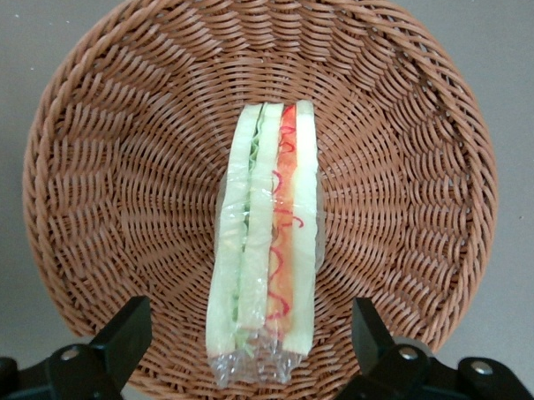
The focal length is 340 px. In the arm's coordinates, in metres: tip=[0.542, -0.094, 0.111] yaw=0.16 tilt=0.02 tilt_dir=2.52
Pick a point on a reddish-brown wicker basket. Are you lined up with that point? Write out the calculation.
Reddish-brown wicker basket: pixel (132, 128)
Spot straight below the gripper: (254, 302)
Gap right in the image: about -0.092 m
Gap up in the image: about 0.087 m
Image right, in the arm's axes = (cos(yaw), sin(yaw)) = (cos(0.16), sin(0.16)) = (0.987, 0.159)
Image up, in the arm's axes = (-sin(yaw), cos(yaw)) = (-0.159, 0.987)
Move = gap right * image right + gap up * image up = -0.092 * (0.987, 0.159) + 0.087 * (-0.159, 0.987) = (-0.105, 0.071) m
Goal = tip + move = (0.542, -0.094) + (-0.105, 0.071) = (0.437, -0.023) m
Distance to move = sqrt((-0.105)^2 + 0.071^2) = 0.127 m
Lined up (within 0.02 m)? 0.127 >= 0.02, so no
